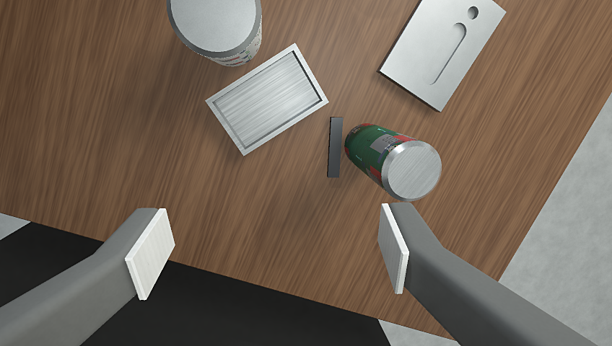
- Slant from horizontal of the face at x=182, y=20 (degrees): 0
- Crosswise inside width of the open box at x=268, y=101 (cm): 6.0
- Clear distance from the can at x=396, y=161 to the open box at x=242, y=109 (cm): 4.6
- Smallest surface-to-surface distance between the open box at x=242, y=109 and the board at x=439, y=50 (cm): 6.8
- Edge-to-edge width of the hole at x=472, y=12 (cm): 1.3
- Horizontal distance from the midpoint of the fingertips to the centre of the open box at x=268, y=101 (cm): 2.8
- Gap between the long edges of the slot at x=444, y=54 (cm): 2.0
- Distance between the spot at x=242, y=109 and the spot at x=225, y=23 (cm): 13.6
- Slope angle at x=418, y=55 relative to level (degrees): 0
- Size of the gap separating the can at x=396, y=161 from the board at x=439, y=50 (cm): 5.2
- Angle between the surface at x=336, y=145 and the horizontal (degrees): 0
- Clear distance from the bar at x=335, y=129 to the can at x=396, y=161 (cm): 0.4
